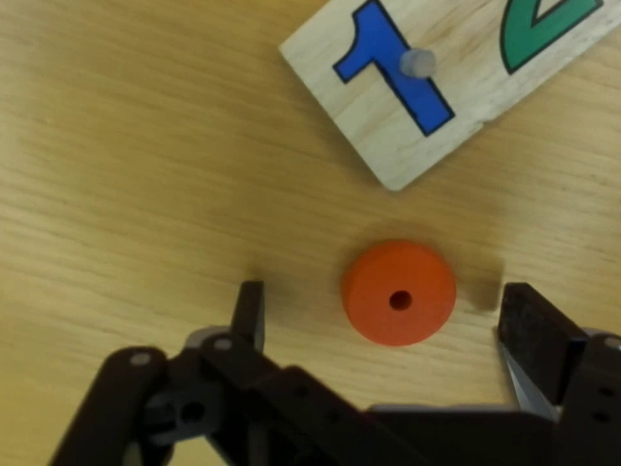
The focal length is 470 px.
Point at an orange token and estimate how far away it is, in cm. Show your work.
Pixel: (398, 278)
Edges: (359, 332), (437, 253)
Span in the image = sqrt((437 - 359)^2 + (332 - 253)^2) = 111 px
Actual span ≈ 3.7 cm
Distance from the camera = focal length * actual span / span in the image = 470 * 3.7 / 111 = 15.7 cm
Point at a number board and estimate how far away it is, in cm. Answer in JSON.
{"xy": [465, 75], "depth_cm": 12.9}
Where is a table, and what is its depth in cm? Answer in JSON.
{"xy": [74, 195], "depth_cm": 15.0}
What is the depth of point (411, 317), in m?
0.157
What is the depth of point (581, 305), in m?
0.168
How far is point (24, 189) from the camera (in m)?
0.149
